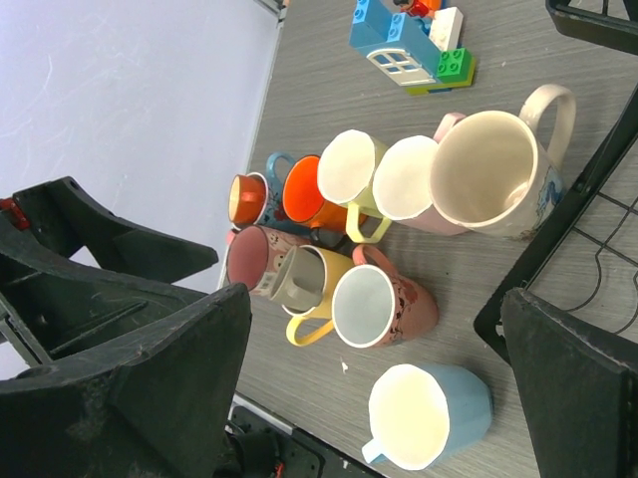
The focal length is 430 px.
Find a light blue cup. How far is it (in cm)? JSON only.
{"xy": [464, 388], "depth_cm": 37.1}
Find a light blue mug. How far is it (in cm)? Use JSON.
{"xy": [431, 398], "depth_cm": 37.1}
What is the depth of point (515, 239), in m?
0.374
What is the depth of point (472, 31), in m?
0.529
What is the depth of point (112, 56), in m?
0.665
